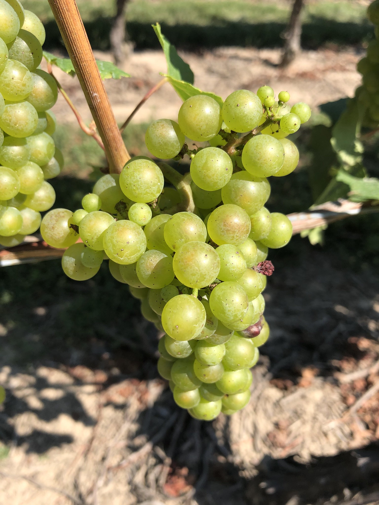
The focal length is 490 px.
distance camera to the grape leaf @ column 102, row 67	20.6cm
distance camera to the grape bunch @ column 194, row 240	15.0cm
distance camera to the green grape @ column 246, row 192	15.7cm
distance camera to the point at column 188, row 330	14.4cm
distance camera to the point at column 2, row 212	17.2cm
distance camera to the point at column 38, row 99	16.5cm
lens-to-point at column 240, row 224 distance	15.2cm
the grape bunch @ column 194, row 240 to the green grape @ column 246, row 192 straight line	2.4cm
